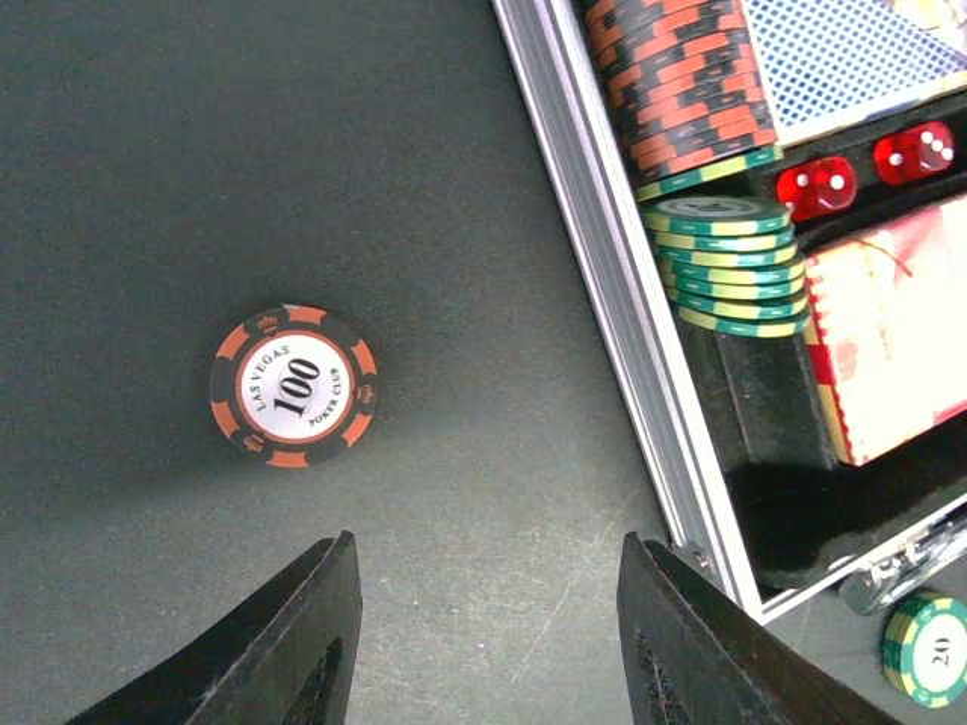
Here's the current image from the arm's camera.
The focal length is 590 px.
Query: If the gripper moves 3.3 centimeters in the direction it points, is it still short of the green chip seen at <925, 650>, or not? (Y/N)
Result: Y
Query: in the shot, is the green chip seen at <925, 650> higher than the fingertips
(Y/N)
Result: N
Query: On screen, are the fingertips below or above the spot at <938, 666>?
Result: above
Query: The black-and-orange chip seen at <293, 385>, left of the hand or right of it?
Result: left
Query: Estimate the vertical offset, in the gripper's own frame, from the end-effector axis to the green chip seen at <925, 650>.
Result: down: 11 centimeters
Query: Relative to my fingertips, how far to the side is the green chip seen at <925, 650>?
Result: right: 16 centimeters
